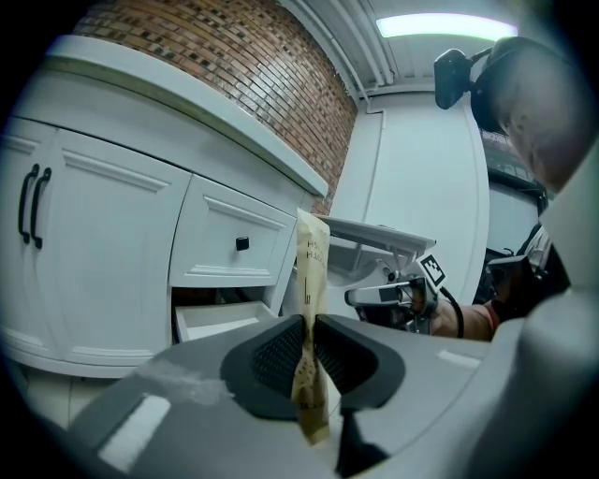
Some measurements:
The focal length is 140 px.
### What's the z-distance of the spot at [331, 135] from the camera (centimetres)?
111.7 cm.

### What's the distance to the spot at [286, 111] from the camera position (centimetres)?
74.6 cm.

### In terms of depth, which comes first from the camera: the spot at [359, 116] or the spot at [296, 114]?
The spot at [296, 114].

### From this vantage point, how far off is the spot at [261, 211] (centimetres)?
33.2 cm.

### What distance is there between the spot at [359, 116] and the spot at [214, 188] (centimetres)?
199.1 cm.

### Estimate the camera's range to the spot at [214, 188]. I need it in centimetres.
23.9 cm.

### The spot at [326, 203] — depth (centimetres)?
128.3 cm.

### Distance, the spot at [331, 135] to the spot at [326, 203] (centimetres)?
65.6 cm.

